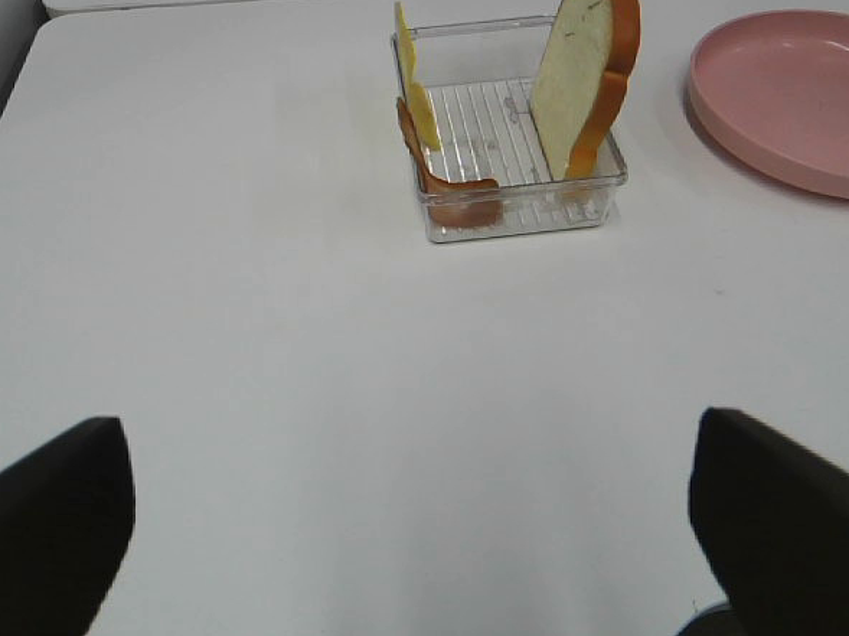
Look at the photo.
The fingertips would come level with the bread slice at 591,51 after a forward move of 36.4 cm.
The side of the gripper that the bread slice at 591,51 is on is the right.
